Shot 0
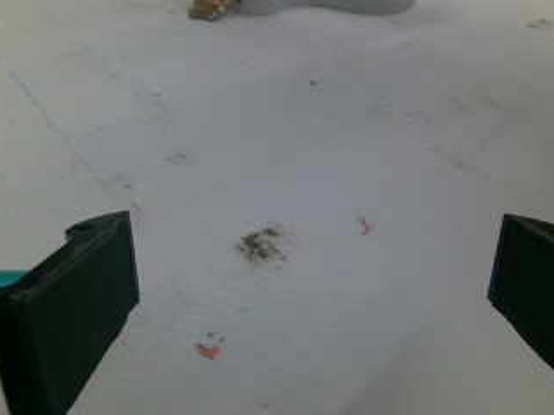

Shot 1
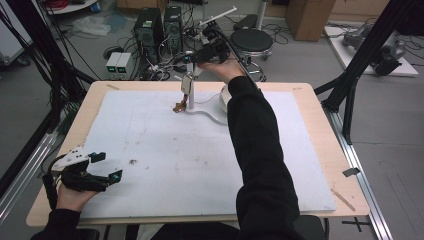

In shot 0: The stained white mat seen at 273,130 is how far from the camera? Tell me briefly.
Looks like 23.9 cm.
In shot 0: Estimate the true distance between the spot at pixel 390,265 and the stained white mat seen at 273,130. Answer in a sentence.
I'd say 11.2 cm.
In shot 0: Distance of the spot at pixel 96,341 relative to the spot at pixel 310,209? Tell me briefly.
Around 13.7 cm, point to point.
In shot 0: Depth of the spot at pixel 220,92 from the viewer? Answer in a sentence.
Its depth is about 26.0 cm.
